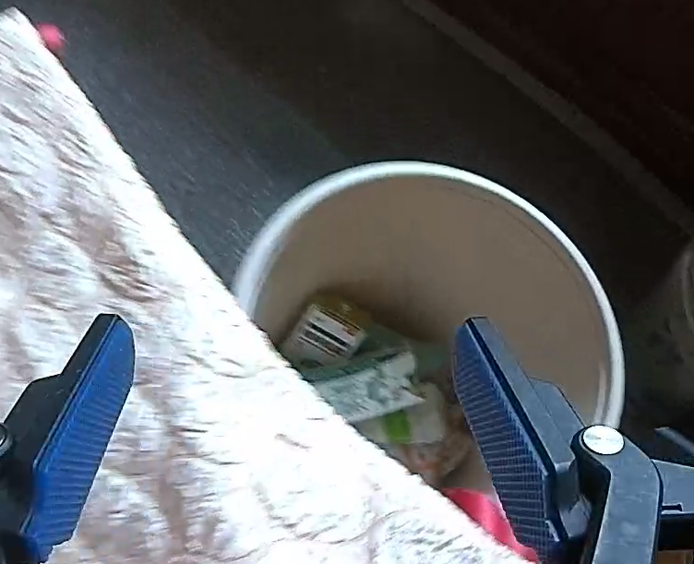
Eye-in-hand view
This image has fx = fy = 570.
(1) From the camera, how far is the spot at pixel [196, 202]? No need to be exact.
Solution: Maybe 88 cm.
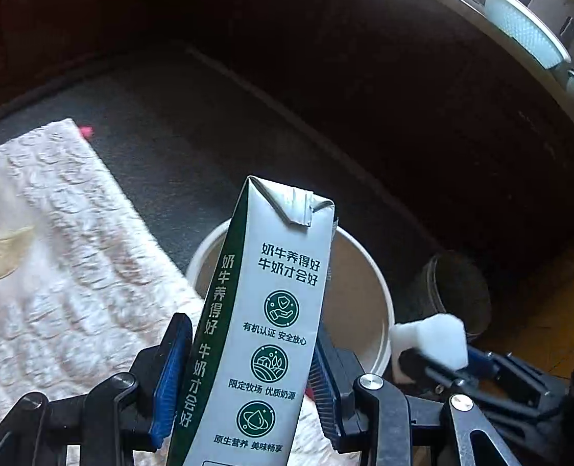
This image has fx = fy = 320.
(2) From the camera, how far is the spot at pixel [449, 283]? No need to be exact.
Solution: Maybe 91 cm.
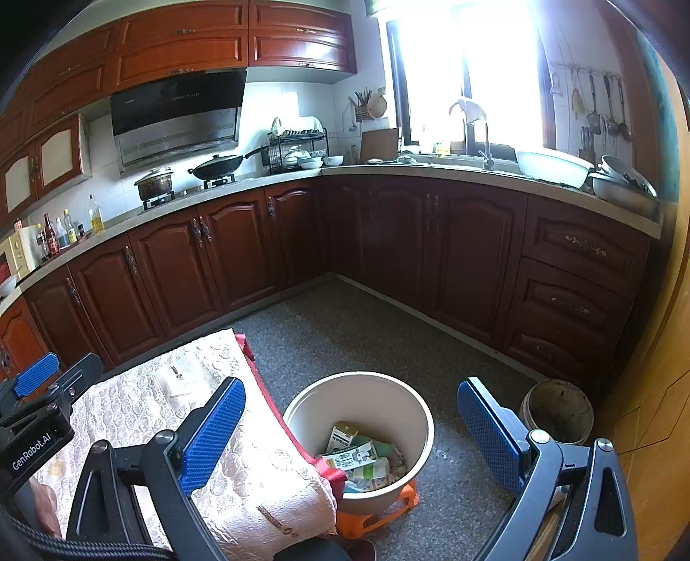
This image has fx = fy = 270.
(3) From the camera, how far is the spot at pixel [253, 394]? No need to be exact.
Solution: Maybe 38 cm.
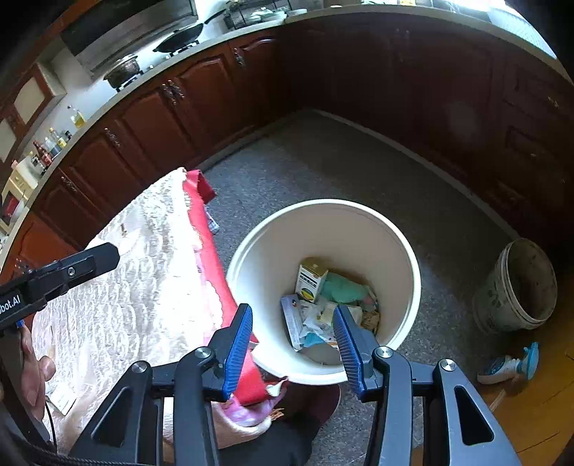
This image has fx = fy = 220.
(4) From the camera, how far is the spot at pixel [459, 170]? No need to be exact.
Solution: Maybe 71 cm.
